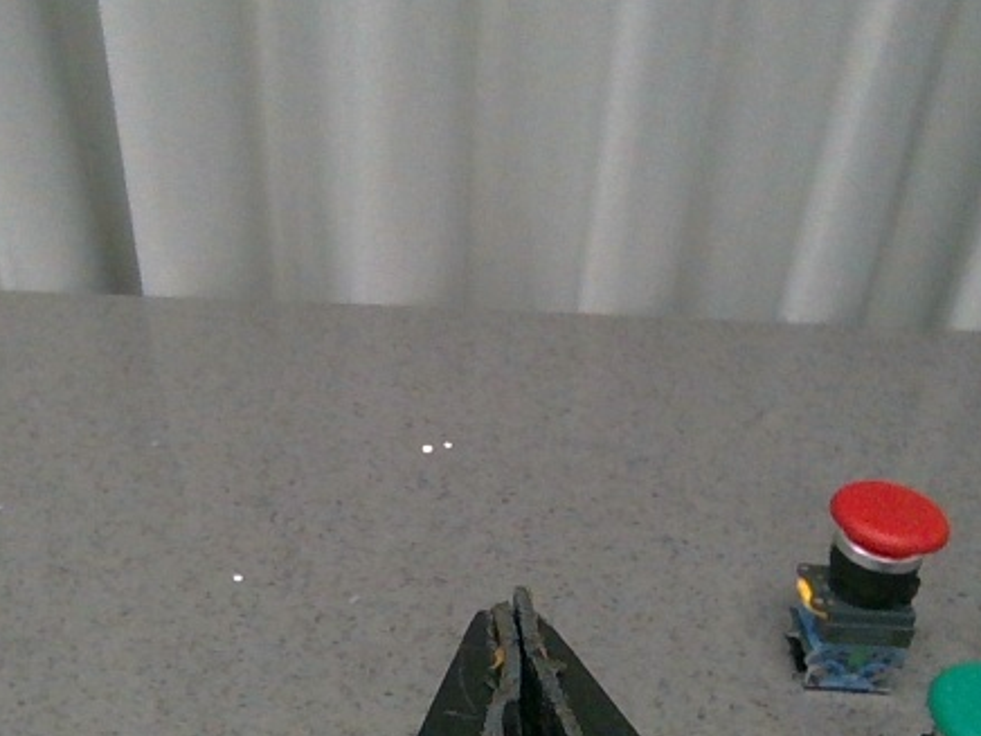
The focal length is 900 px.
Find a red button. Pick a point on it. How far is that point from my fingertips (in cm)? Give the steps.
Where the fingertips would meet: at (489, 628), depth ≈ 10.2 cm
Red button: at (885, 516), depth ≈ 30.6 cm
Forward = object depth - fingertip depth = 30.6 - 10.2 = 20.4 cm
Right of the fingertips ≈ 15.4 cm
Down from the fingertips ≈ 0.5 cm
Straight-line distance = sqrt(forward^2 + right^2 + down^2) = sqrt(20.4^2 + 15.4^2 + 0.5^2) = 25.6 cm
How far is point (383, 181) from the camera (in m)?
0.60
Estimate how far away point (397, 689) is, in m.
0.34
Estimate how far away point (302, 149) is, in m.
0.60
